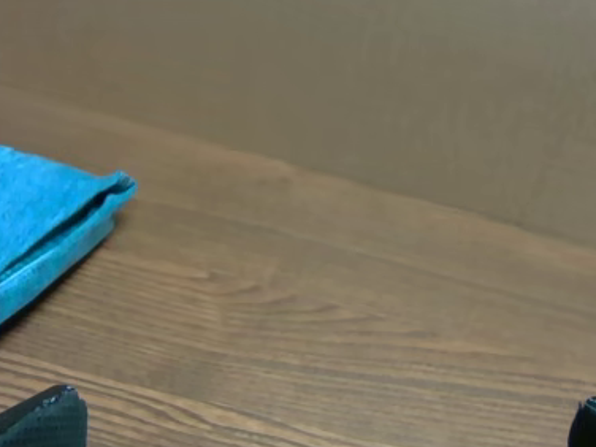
Q: From the viewpoint of this shot, is the surface at <62, 309> under 0.5 metres away?
A: Yep
Q: So how far away from us is the surface at <457, 118> in this picture? Tell me briefly.
A: It's roughly 0.574 metres from the lens.
Q: Is the surface at <528, 357> nearer than 0.2 metres to the camera or not?
A: Nope
Q: Camera distance of the surface at <420, 116>? Tell me briefly.
A: 0.579 metres or so.
Q: How far is the surface at <108, 8> from me, looking through this camera? Tell me briefly.
A: It's about 0.578 metres away.
Q: Looking at this photo, what's the depth of the surface at <118, 425>? Tell me briefly.
A: I'd estimate 0.274 metres.
Q: I'm wondering how far the surface at <108, 8> is from the surface at <528, 357>. Tell me briefly.
A: My estimate is 0.548 metres.
Q: Where along the depth axis is the surface at <34, 390>, counting from the camera? Tell me briefly.
A: Its depth is about 0.282 metres.
